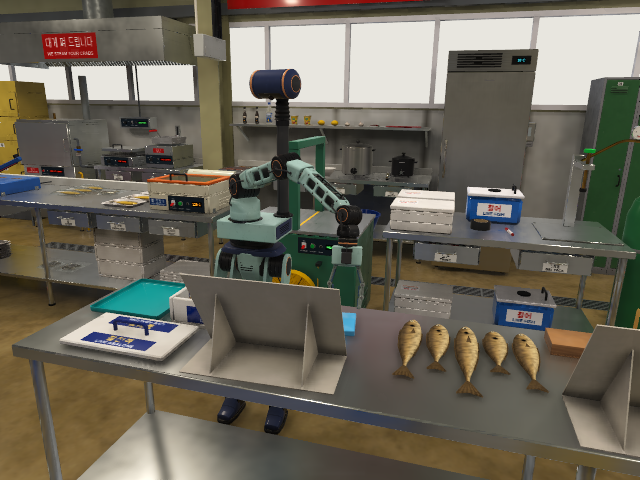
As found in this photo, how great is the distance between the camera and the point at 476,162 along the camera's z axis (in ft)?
13.756

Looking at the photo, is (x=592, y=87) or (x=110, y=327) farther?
(x=592, y=87)

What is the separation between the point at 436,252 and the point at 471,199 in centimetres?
52.9

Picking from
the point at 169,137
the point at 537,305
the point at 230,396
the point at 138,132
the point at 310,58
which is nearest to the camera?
the point at 230,396

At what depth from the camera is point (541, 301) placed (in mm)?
2771

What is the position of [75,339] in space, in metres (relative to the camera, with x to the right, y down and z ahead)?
(-0.714, 0.291, 1.359)

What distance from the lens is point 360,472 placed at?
5.579 ft

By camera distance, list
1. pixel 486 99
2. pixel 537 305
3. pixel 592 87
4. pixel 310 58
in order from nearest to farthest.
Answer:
pixel 537 305, pixel 486 99, pixel 592 87, pixel 310 58

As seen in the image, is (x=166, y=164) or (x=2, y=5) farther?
(x=2, y=5)

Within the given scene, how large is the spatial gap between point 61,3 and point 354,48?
12.439ft

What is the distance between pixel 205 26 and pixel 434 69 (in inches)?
98.54

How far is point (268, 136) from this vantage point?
5519 mm

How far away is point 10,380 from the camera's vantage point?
8.628ft

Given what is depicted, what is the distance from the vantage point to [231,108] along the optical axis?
18.142ft

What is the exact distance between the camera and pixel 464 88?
159.96 inches

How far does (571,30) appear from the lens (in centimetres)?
446.9

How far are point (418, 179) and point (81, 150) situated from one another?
3.862m

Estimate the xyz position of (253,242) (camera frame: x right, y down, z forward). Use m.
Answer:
(-0.293, 0.011, 2.047)

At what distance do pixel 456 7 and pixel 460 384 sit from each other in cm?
447.8

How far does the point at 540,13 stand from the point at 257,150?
326.9 cm

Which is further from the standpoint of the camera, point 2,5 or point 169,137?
point 2,5

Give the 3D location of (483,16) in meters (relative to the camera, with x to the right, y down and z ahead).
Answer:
(1.609, -2.200, 4.580)

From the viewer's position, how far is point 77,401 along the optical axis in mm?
2452
